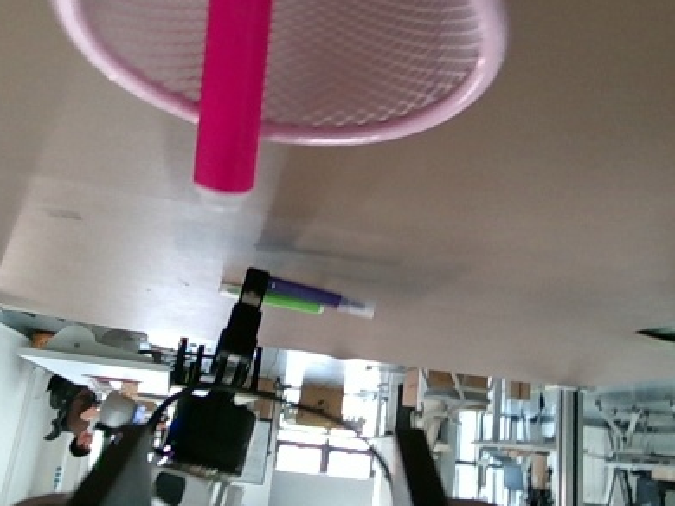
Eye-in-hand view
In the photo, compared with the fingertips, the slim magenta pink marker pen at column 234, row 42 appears higher.
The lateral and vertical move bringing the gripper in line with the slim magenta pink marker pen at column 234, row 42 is 0.7 cm to the left and 9.8 cm up.
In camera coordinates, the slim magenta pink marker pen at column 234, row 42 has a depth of 13.6 cm.
